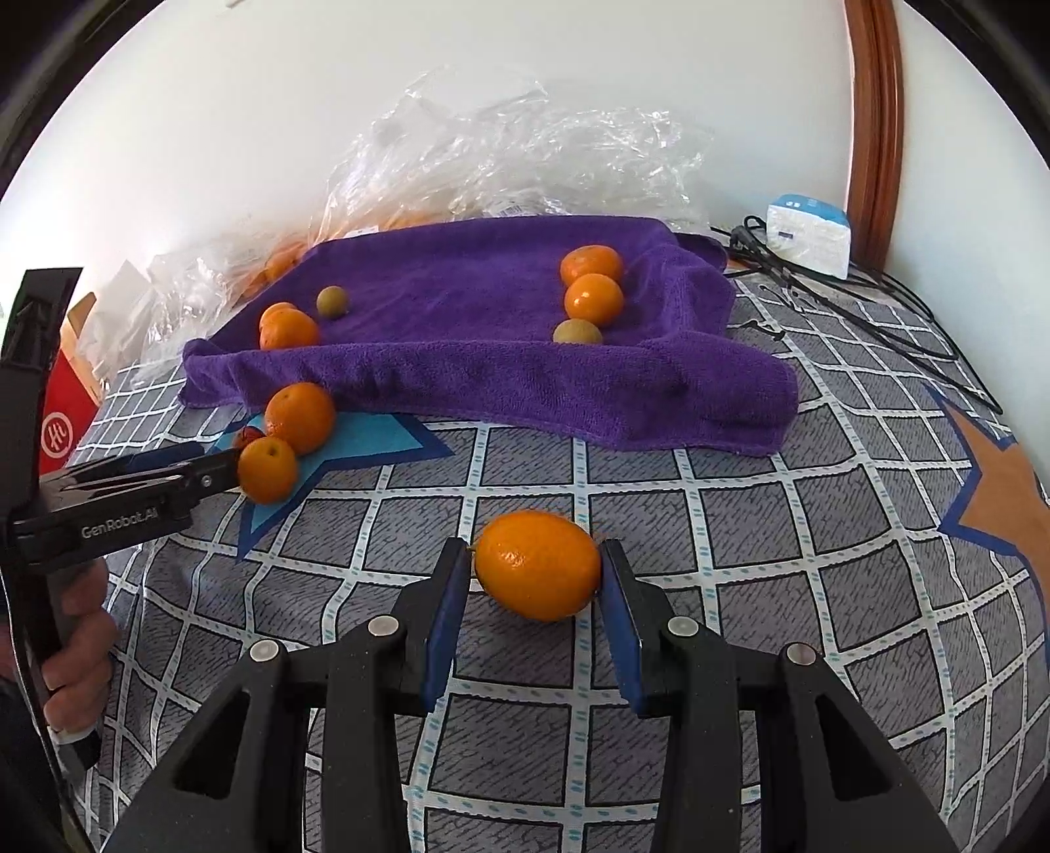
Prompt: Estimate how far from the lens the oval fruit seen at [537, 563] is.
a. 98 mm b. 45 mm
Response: a

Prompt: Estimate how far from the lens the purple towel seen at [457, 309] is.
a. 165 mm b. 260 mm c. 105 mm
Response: b

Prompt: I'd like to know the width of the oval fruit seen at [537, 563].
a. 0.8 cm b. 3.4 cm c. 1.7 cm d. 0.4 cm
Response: b

